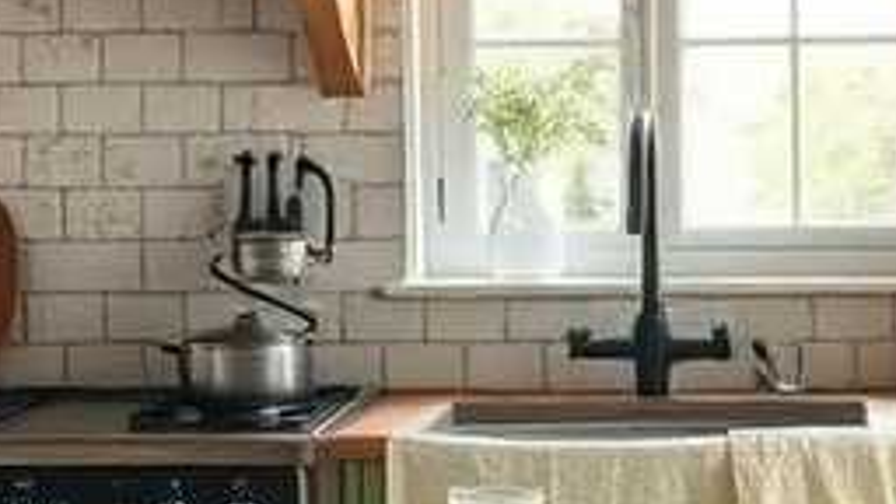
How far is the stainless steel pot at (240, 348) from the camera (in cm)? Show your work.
Edges: (164, 352), (314, 352)
Physical span: about 23.2 cm
Span in pixels = 314 - 164 = 150 px
Focal length: about 3340 px
Depth = focal length * physical span / span in pixels = 3340 * 23.2 / 150 = 516.6 cm
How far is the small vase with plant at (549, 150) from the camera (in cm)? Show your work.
Edges: (538, 59), (538, 259)
Physical span: about 33.5 cm
Span in pixels = 259 - 59 = 200 px
Depth = focal length * physical span / span in pixels = 3340 * 33.5 / 200 = 559.5 cm
